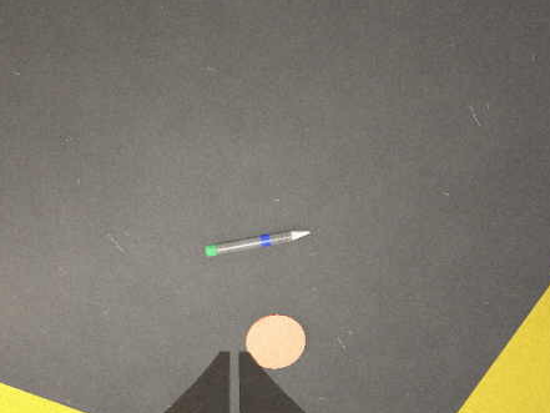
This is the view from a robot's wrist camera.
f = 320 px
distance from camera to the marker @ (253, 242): 17 inches
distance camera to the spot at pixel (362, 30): 17 inches
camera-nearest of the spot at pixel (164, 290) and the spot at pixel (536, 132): the spot at pixel (164, 290)
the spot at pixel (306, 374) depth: 19 inches
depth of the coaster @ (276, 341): 18 inches
